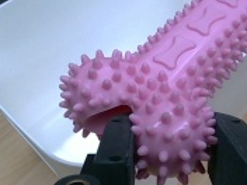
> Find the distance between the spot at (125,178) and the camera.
In camera coordinates, the spot at (125,178) has a depth of 7.3 centimeters.
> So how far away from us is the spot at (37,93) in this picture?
Along the camera's viewing axis, the spot at (37,93) is 33.0 centimeters out.
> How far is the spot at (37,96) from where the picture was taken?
The camera sees the spot at (37,96) at a depth of 33.1 centimeters.
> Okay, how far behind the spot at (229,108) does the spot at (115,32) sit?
The depth of the spot at (115,32) exceeds that of the spot at (229,108) by 10.8 centimeters.
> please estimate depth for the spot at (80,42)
The spot at (80,42) is at a depth of 34.1 centimeters.
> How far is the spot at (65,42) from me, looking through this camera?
Relative to the camera, the spot at (65,42) sits at a depth of 32.6 centimeters.
